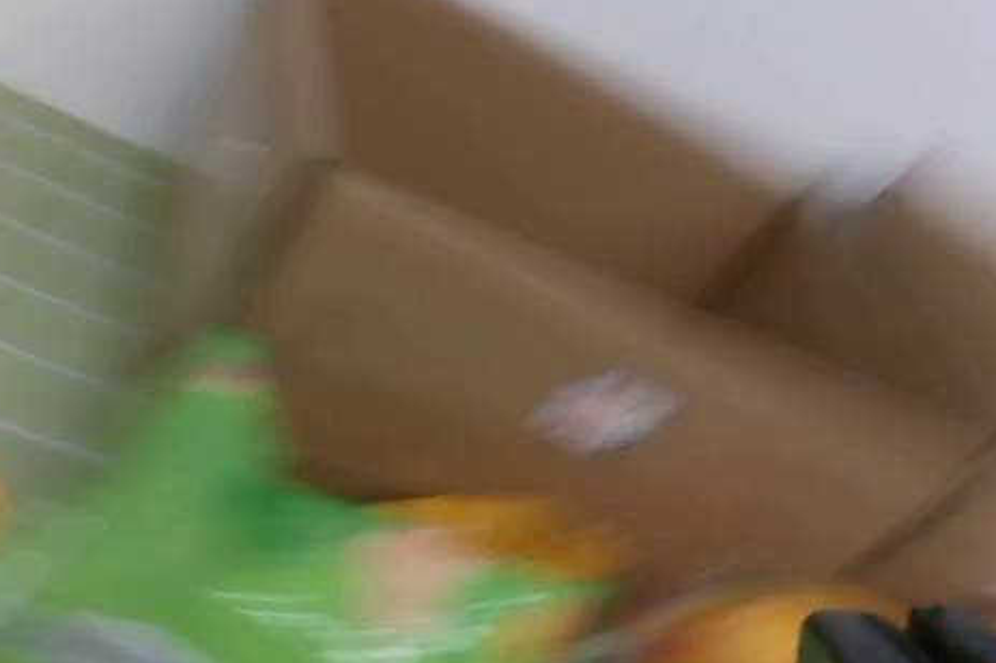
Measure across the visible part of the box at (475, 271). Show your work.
True size: about 36.5 cm
Edges: (187, 148), (964, 481)
Apparent size = sqrt((964 - 187)^2 + (481 - 148)^2) = 845 px
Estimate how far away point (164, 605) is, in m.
0.364
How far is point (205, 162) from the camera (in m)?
0.564
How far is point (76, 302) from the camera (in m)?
0.560
